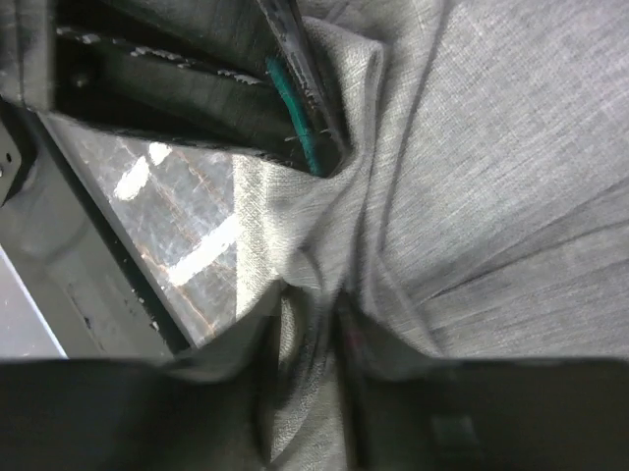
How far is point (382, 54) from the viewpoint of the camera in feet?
0.381

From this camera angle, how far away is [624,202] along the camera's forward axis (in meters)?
0.105

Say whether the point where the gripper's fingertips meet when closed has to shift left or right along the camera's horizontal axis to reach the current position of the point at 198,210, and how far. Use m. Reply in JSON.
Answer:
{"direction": "left", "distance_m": 0.054}

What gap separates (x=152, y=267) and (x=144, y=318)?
0.039 m

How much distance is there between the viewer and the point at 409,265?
14.0cm

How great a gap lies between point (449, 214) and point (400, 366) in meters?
0.072

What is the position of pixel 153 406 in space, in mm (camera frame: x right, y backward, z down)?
(-16, -38, 17)

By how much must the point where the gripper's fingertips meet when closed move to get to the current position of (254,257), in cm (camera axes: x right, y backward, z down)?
(-2.2, -0.6, -1.2)

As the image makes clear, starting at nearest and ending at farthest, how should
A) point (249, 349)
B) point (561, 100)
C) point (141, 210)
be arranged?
point (249, 349) < point (561, 100) < point (141, 210)

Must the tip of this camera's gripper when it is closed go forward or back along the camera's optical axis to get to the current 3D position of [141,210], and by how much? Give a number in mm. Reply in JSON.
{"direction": "forward", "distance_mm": 59}

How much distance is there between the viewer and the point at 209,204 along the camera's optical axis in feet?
0.596

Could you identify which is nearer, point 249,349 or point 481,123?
point 249,349

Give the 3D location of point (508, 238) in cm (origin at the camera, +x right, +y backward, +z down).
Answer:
(6.2, -12.2, 0.1)

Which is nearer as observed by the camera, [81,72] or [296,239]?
[81,72]

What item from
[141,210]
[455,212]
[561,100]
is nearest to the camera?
[561,100]

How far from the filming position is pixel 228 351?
8.2 centimetres

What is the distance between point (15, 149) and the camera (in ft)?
0.774

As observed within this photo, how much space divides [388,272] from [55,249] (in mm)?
235

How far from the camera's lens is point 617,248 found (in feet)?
0.355

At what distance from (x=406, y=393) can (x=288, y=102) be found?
0.084 metres

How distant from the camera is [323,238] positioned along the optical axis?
0.137 meters

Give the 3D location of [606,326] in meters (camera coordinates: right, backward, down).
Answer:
(0.089, -0.115, 0.027)

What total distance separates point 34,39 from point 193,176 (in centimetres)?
10.6

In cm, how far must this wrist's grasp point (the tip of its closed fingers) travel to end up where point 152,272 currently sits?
11.2

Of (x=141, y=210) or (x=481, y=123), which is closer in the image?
(x=481, y=123)

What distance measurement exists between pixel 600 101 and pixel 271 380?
11.7cm

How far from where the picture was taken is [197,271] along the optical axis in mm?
199
